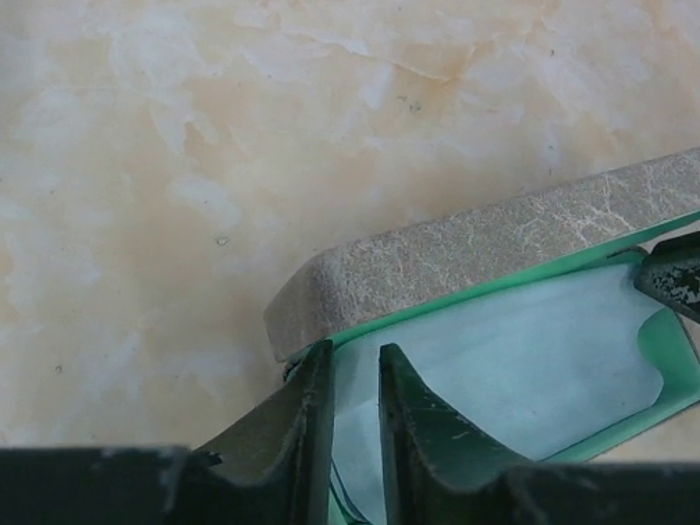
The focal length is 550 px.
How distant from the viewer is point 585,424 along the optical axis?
0.20 metres

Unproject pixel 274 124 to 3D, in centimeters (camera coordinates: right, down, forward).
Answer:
(-2.8, -5.2, 20.8)

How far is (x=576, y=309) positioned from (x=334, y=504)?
119 millimetres

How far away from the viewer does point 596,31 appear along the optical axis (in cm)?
28.0

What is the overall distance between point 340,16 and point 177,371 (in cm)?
16.1

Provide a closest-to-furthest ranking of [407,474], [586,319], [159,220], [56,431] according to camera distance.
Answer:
[407,474], [56,431], [159,220], [586,319]

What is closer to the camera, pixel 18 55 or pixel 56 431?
pixel 56 431

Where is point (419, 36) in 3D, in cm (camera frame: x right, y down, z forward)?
(3.1, -9.9, 24.3)

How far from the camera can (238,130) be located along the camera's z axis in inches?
7.97

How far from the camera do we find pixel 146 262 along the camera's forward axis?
0.582 feet

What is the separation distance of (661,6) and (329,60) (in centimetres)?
20.6

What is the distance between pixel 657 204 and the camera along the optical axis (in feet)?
0.44

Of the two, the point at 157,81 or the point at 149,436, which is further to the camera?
the point at 157,81

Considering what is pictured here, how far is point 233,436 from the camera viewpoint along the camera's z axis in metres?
0.08

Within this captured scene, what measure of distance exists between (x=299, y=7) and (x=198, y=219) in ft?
0.34

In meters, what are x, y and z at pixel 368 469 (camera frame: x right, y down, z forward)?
(0.006, 0.066, 0.170)

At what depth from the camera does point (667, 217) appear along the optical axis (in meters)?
0.13

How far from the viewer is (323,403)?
0.364ft

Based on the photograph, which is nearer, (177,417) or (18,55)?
(177,417)

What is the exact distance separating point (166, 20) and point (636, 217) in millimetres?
179

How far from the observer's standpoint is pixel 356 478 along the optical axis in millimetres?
169

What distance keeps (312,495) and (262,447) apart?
0.02 metres

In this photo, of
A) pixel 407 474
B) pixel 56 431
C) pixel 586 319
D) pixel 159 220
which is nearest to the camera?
pixel 407 474
